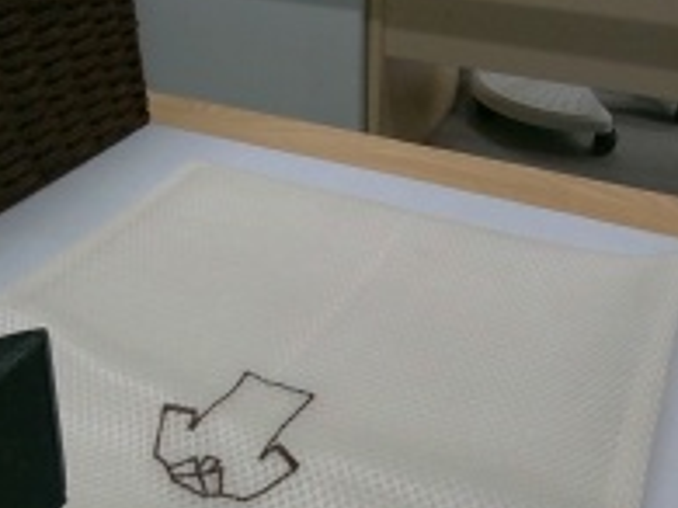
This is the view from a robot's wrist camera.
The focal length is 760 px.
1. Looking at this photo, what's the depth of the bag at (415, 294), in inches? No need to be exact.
Roughly 14 in.
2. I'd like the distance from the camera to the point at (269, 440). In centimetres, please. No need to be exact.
About 28 cm.
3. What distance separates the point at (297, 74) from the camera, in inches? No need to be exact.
The camera is 63 in from the point at (297, 74).
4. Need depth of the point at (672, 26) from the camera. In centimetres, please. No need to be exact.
It's roughly 129 cm from the lens.
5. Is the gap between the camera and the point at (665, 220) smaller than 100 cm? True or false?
true
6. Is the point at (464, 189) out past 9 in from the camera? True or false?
true
